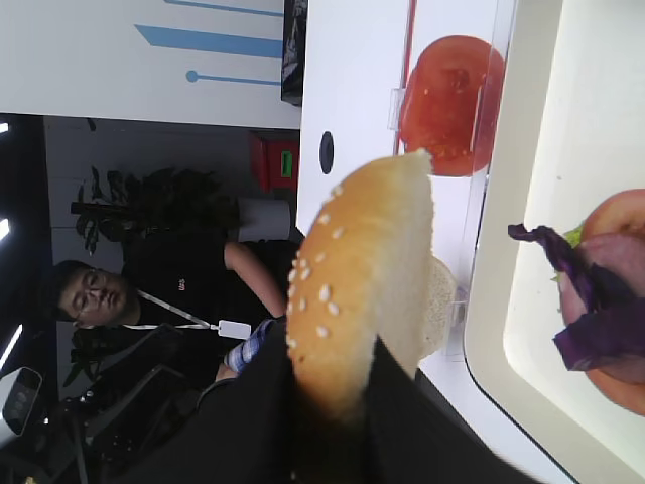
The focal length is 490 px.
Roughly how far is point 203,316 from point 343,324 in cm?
163.2

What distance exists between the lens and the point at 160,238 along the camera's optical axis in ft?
5.57

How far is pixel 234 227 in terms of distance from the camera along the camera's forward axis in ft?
11.31

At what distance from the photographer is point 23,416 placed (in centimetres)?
38.9

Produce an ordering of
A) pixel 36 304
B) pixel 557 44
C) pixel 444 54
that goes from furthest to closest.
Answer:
pixel 36 304, pixel 444 54, pixel 557 44

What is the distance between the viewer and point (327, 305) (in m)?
0.09

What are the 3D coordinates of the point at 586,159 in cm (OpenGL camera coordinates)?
(13.5, 3.5, -25.7)

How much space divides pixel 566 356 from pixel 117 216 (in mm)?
3506

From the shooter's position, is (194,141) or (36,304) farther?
(194,141)

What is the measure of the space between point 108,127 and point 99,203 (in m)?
0.52

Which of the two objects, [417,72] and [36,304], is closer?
[417,72]

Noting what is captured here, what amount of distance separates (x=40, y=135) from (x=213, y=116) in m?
2.48

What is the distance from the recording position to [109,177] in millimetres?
3393

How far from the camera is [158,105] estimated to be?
4.746 feet

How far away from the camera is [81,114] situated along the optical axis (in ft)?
4.61

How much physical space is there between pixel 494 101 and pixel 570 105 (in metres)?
0.04

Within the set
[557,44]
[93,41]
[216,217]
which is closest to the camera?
[557,44]

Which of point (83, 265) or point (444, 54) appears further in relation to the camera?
point (83, 265)

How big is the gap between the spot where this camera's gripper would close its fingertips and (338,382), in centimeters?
3.2

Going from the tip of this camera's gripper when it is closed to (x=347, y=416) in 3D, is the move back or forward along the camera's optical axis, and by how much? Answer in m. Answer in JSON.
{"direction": "back", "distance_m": 0.031}

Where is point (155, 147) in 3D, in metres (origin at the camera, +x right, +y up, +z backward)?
(-1.170, 0.545, -3.407)

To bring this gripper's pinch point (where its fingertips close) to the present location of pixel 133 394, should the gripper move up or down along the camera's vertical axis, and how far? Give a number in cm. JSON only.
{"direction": "down", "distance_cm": 9.2}

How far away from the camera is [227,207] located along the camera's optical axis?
3.40 metres

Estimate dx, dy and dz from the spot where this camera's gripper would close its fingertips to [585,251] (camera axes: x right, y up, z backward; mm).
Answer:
(110, 23, -91)

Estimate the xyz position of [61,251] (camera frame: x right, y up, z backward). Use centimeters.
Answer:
(-184.6, -17.3, -347.8)

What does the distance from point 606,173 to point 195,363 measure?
163.2cm

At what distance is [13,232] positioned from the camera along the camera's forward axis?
11.285ft
